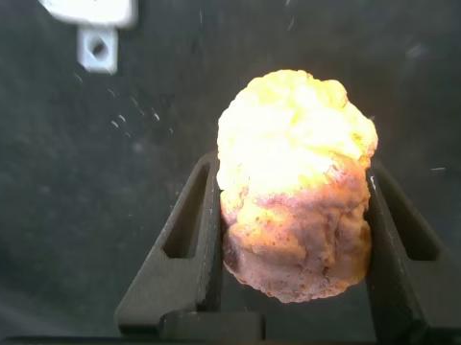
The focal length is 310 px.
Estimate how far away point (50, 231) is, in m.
0.173
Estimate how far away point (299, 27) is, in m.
0.133
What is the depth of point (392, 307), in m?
0.080
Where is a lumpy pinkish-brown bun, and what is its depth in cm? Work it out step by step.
Pixel: (298, 138)
Opposite edges: (294, 301), (299, 71)
Apparent span = √((299 − 294)² + (301 − 71)²) = 230 px
Physical span ≈ 7.4 cm
Distance = focal length × physical span ÷ apparent span = 310 × 7.4 ÷ 230 = 10.0 cm
